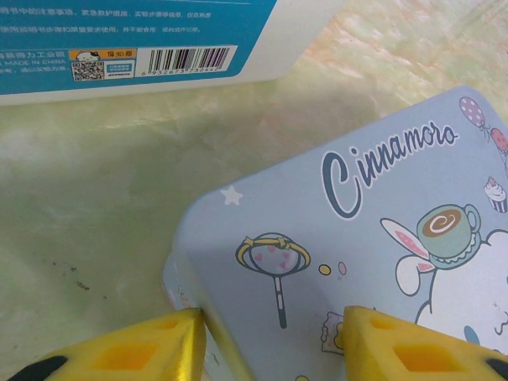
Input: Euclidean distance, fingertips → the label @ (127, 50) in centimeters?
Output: 11.8 cm
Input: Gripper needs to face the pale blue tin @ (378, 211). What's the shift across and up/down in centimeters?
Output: right by 3.7 cm and up by 1.3 cm
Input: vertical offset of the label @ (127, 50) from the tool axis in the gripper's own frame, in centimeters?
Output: up by 6.1 cm
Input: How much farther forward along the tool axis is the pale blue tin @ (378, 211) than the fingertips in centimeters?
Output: 3.1 cm
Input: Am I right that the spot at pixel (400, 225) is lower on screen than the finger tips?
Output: no
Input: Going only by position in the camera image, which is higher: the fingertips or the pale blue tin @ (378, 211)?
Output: the pale blue tin @ (378, 211)
